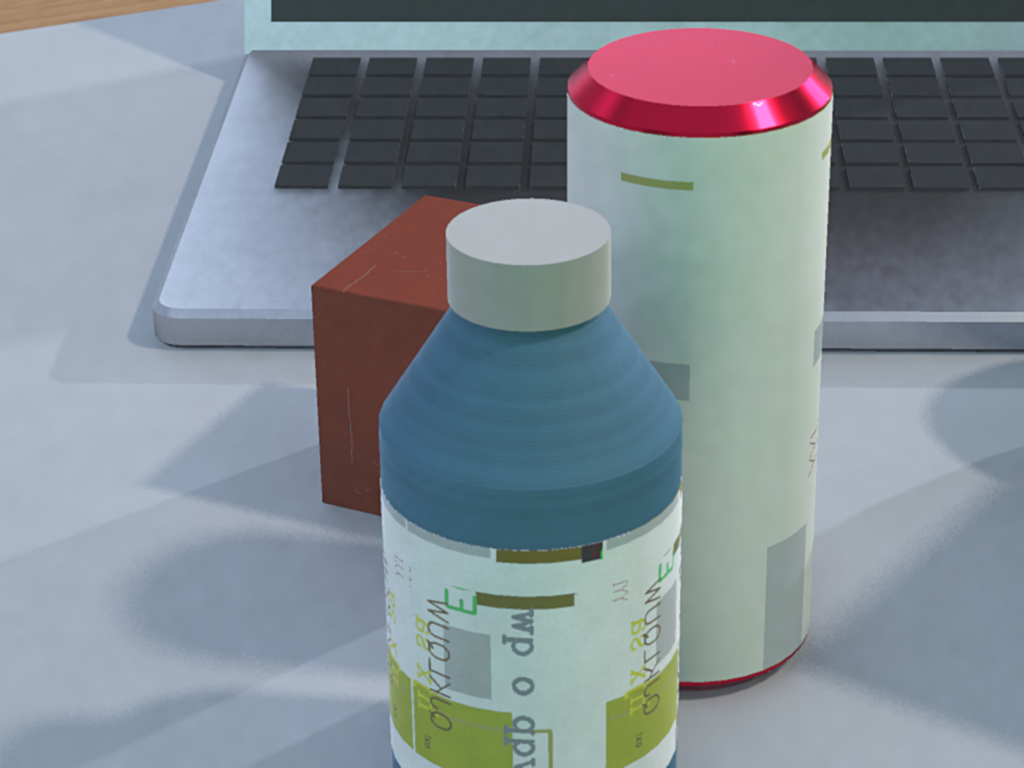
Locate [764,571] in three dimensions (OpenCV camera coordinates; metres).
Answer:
(0.053, 0.039, 0.557)

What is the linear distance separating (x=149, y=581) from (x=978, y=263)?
0.849 ft

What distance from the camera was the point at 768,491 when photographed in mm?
549

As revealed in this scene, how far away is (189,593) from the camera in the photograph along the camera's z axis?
2.000 ft

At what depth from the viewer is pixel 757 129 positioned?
0.510 m

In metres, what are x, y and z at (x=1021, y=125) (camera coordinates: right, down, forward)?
(0.159, -0.081, 0.828)

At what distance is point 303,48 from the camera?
2.952 ft

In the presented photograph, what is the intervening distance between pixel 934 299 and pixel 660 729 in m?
0.238

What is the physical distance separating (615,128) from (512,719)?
11.6cm

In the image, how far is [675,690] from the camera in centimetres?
51.9

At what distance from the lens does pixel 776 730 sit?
557 millimetres

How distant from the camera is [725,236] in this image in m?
0.519

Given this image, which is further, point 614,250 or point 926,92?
point 926,92

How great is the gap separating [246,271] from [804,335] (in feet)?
0.790

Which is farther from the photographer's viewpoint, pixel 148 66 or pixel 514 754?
pixel 148 66

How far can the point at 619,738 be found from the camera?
0.504m

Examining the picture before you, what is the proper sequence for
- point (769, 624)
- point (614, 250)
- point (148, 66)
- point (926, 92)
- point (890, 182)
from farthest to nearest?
1. point (148, 66)
2. point (926, 92)
3. point (890, 182)
4. point (769, 624)
5. point (614, 250)
